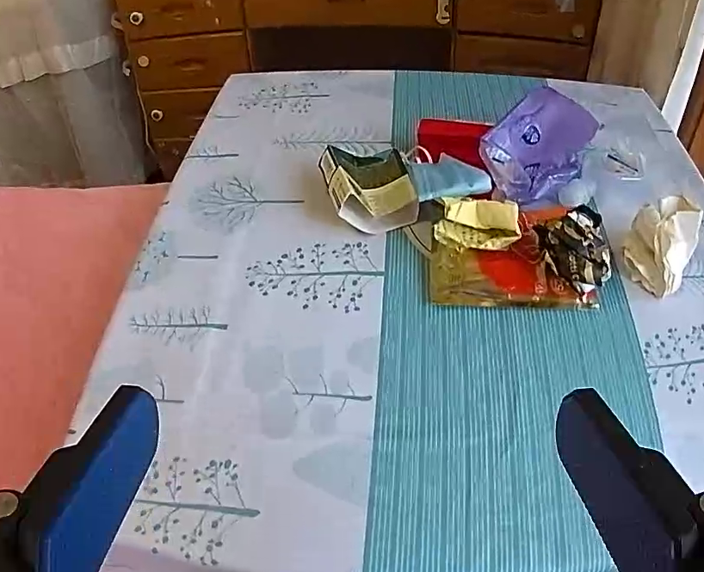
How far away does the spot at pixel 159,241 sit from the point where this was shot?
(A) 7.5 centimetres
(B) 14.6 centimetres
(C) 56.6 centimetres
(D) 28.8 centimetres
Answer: C
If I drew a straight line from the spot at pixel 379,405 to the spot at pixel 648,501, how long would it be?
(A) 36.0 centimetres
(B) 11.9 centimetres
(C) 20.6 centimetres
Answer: A
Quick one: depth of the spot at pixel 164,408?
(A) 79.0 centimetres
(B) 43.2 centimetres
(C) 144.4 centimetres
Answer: B
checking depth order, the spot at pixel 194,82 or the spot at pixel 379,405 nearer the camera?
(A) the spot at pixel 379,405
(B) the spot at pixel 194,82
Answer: A
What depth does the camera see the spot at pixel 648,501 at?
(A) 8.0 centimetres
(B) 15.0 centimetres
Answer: A
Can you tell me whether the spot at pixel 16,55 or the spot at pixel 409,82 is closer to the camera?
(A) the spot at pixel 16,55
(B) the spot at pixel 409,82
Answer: B
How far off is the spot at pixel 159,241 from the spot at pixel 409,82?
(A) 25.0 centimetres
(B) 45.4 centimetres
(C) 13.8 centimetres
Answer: B
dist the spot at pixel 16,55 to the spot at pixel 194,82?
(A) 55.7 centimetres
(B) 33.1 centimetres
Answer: A
